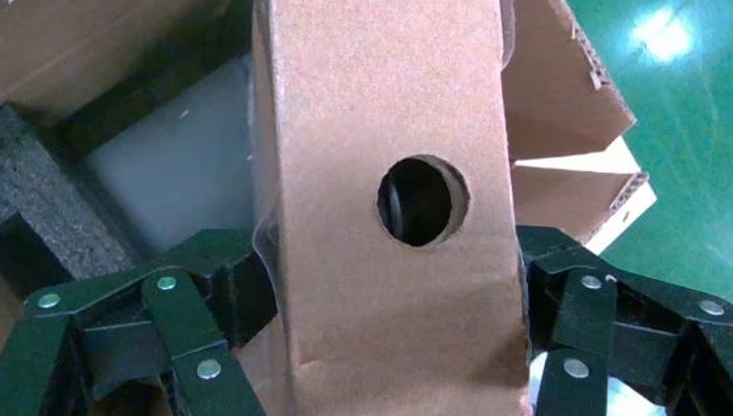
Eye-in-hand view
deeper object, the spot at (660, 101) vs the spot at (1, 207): The spot at (660, 101).
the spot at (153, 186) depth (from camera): 51 centimetres.
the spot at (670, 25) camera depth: 64 centimetres.
